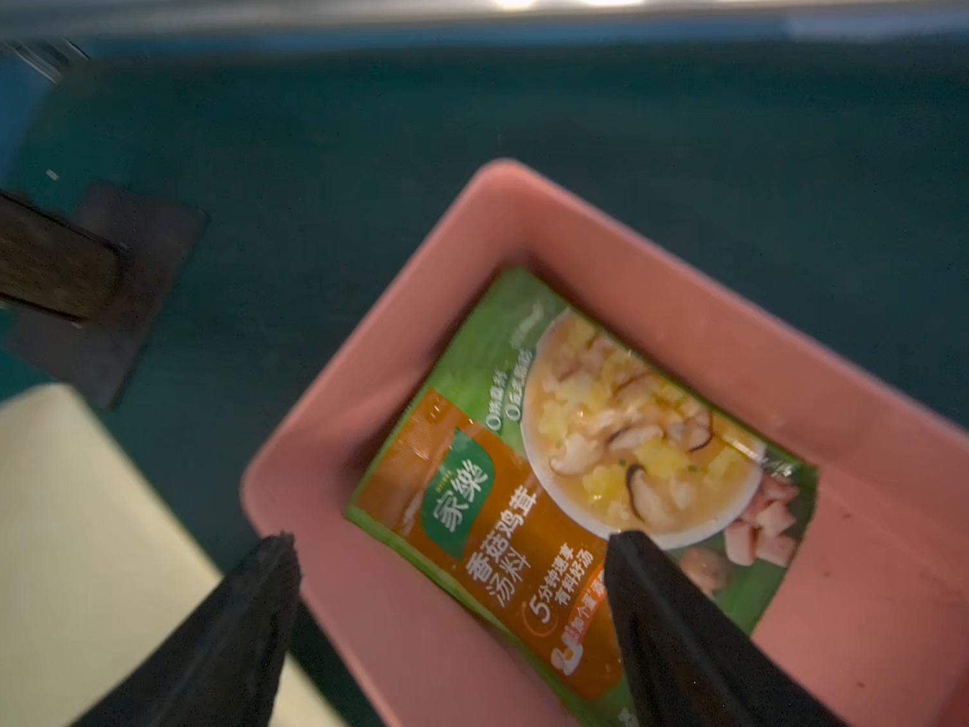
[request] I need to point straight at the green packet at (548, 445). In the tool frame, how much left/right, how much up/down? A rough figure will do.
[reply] Right 0.04 metres; down 0.04 metres
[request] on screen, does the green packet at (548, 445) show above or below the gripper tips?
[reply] Above
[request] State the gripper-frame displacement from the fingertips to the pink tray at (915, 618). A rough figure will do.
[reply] Right 0.17 metres; down 0.07 metres; forward 0.04 metres
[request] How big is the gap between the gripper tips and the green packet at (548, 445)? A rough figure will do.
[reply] 0.10 metres
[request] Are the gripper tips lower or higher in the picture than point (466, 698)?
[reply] Higher
